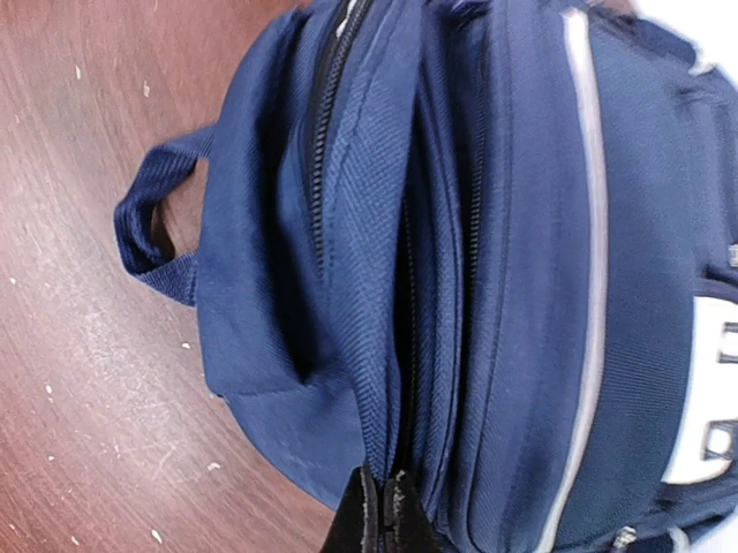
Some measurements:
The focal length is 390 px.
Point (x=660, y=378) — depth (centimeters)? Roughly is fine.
About 14 cm.

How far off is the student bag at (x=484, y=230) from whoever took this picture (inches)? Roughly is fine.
About 5 in.

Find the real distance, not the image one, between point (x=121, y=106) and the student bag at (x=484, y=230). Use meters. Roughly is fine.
About 0.18 m.

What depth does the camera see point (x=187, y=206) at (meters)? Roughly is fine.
About 0.17 m.

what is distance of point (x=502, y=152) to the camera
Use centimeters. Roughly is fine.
About 12 cm.

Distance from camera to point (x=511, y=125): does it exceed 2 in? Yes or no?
Yes.

